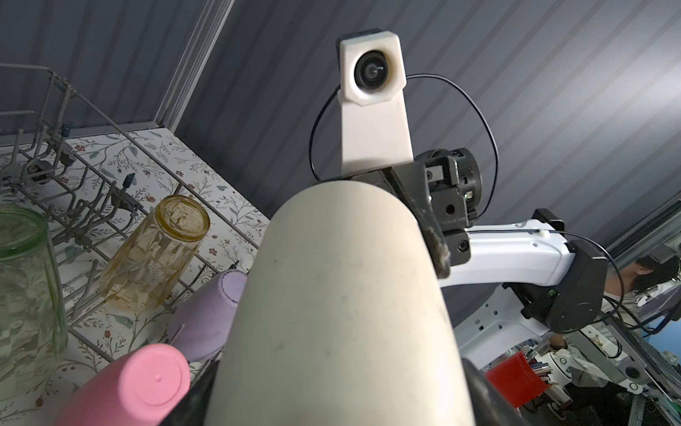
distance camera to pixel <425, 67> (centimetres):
62.8
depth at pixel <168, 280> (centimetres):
36.6
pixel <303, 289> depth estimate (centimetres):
7.8
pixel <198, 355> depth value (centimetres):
37.8
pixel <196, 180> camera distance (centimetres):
69.1
